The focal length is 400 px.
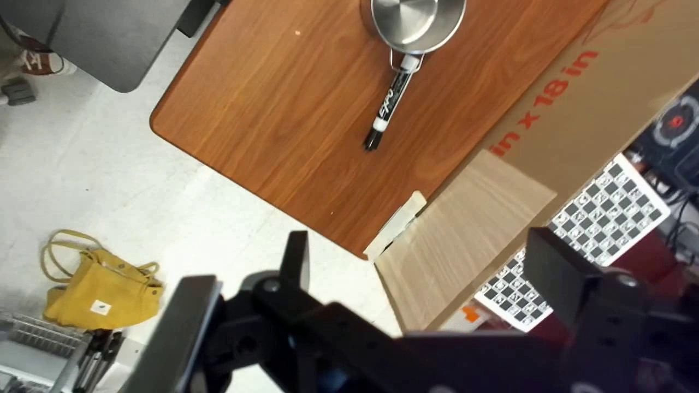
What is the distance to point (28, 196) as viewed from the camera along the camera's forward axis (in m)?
1.178

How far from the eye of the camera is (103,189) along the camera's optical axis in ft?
3.950

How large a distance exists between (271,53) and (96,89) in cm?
90.0

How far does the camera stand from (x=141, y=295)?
131.4 centimetres

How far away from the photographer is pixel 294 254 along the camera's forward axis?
13.5 centimetres

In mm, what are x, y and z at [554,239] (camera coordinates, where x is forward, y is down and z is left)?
(147, 15, -75)

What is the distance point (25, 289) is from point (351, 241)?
1.308 m

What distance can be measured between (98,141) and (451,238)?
109.4 cm

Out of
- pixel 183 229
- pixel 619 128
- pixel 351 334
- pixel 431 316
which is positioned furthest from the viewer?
pixel 183 229

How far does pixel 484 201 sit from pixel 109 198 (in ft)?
3.819

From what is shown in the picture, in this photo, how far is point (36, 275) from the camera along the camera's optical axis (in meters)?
1.282

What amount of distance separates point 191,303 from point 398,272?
0.436m

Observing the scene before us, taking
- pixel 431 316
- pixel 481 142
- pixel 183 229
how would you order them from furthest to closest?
pixel 183 229
pixel 481 142
pixel 431 316

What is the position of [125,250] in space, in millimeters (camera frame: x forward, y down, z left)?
(1297, 171, 724)

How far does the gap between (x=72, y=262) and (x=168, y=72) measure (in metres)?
0.703

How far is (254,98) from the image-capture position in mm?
453

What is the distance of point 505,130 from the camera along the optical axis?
49.5cm

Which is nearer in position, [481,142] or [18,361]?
[481,142]

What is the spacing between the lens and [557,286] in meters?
0.140

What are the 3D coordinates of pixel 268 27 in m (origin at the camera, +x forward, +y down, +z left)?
(0.426, -0.181, 0.086)

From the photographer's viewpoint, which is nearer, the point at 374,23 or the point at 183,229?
the point at 374,23

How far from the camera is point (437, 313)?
1.411 feet

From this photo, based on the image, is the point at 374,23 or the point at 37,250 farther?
the point at 37,250
